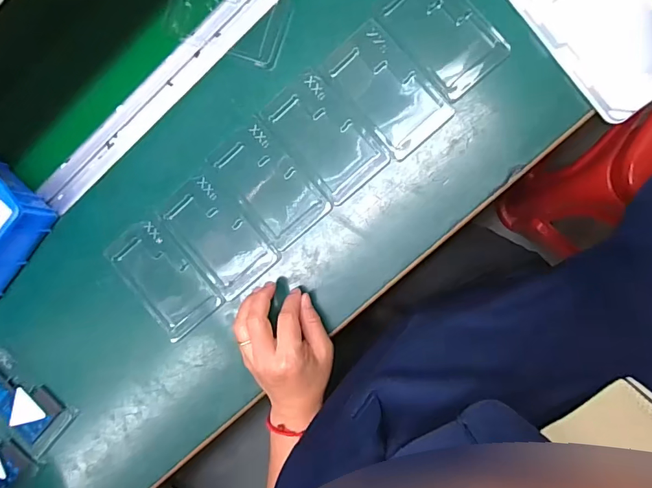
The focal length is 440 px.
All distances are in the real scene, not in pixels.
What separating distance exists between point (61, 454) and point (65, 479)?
3.9 centimetres

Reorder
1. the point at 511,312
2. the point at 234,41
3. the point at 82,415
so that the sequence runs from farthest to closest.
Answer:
1. the point at 82,415
2. the point at 234,41
3. the point at 511,312

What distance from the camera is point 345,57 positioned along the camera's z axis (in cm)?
44.1

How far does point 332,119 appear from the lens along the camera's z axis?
447 mm

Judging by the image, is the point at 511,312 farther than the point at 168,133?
No

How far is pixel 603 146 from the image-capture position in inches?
28.63

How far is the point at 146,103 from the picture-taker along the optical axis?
48.4 centimetres

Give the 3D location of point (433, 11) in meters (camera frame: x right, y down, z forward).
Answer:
(0.105, -0.228, 0.428)

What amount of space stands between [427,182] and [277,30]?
222mm

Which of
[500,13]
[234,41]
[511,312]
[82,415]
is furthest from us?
[82,415]

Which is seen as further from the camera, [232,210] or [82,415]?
[82,415]

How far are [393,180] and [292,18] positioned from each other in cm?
19.8

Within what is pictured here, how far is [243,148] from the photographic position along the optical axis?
1.500 feet

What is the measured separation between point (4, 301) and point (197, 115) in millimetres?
314

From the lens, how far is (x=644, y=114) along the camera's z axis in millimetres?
654

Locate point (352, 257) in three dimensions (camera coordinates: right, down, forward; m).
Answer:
(0.028, 0.014, 0.454)

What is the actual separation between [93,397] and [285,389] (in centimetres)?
36.3

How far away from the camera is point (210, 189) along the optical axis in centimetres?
46.2

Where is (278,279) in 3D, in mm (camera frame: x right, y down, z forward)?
(-52, 39, 477)

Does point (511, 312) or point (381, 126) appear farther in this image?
point (381, 126)

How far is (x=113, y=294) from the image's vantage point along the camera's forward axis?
619 mm

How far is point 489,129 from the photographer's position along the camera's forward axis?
0.43m

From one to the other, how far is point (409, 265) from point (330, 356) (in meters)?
0.12
